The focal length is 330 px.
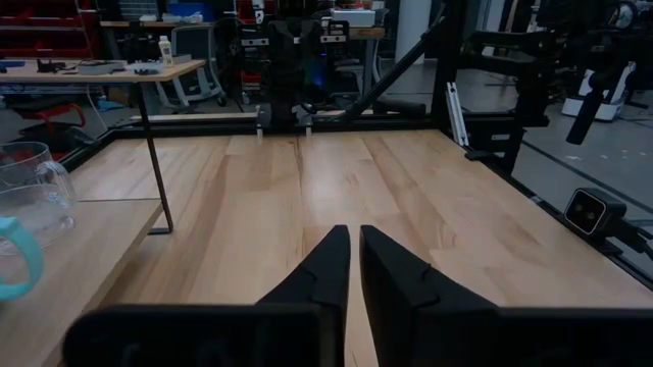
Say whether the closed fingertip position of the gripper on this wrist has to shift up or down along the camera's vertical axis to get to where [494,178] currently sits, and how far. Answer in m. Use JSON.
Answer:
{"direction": "up", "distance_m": 0.032}

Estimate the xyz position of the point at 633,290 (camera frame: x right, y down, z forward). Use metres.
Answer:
(0.308, 0.105, 0.331)

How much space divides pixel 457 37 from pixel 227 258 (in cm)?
62.9

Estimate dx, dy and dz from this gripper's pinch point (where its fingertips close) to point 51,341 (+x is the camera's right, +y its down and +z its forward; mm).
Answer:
(-194, 83, 107)

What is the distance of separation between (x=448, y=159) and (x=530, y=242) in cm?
25.8

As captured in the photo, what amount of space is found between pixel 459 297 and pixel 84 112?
4177 millimetres

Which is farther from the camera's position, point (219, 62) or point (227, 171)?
point (219, 62)

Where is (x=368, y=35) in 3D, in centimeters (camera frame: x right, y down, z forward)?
(27.0, -102.8, 223.2)

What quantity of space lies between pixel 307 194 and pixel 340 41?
0.284 meters

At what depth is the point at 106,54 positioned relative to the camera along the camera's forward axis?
3.677 metres

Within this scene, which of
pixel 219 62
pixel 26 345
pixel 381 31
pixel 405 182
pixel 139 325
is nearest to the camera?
pixel 139 325

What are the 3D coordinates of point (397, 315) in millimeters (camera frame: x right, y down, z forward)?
(15, 27, 70)

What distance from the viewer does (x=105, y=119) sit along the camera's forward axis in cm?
327.7

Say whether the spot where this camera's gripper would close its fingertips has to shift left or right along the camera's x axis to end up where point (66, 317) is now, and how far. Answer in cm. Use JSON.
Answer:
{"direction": "left", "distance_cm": 19.8}

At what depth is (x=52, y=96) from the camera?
3.201 m

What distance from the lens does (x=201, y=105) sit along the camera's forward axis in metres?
3.261

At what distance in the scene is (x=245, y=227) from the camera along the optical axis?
416 millimetres

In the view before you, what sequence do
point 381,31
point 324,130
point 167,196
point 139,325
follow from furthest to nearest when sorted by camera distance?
1. point 381,31
2. point 324,130
3. point 167,196
4. point 139,325

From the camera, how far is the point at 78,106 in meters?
3.228

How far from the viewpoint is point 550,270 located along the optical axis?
1.164ft

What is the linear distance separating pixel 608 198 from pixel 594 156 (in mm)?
2875

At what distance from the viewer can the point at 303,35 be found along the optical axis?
0.520m

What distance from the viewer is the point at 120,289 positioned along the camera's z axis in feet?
1.041

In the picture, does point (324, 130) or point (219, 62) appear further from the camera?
point (219, 62)

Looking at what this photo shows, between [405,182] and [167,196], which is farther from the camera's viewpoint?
[405,182]

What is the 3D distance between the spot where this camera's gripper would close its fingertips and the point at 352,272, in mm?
247

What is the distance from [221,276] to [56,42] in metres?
4.641
